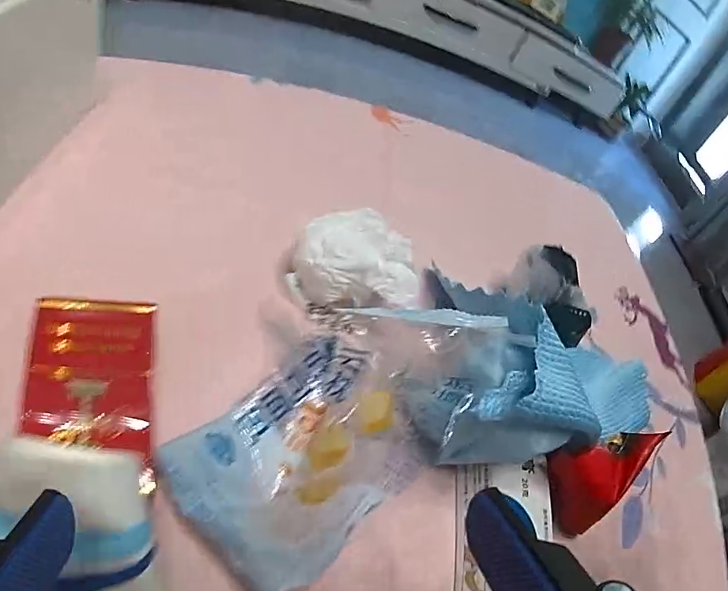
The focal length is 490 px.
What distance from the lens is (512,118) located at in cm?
174.7

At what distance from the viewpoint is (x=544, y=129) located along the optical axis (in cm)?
183.1

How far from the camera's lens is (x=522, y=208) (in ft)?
1.47

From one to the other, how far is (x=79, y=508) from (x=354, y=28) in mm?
1842

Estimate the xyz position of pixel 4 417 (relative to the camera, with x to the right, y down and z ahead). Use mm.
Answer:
(-159, 52, 169)

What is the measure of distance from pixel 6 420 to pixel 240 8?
1.73 metres

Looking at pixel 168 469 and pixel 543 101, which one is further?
pixel 543 101

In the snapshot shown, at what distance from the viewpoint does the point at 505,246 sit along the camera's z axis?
0.40 m

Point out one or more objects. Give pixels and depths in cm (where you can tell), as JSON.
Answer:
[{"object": "blue band", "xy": [110, 544]}, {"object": "crumpled light blue cloth", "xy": [533, 397], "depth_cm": 19.5}, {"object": "clear blue-printed snack bag", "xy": [296, 466]}, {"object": "pink tablecloth", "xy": [209, 166], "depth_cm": 31.4}, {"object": "flat red packet", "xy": [90, 372], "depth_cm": 18.0}]

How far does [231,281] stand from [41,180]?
0.14 metres

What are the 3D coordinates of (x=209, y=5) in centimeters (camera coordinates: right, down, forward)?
(-48.8, -105.7, 145.7)

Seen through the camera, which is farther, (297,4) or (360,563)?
(297,4)

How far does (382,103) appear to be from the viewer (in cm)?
137.1

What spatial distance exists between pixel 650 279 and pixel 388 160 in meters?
1.48

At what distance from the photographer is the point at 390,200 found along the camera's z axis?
0.36m

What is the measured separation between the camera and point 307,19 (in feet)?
5.15

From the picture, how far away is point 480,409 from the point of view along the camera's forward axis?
199 millimetres

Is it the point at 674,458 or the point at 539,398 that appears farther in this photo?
the point at 674,458
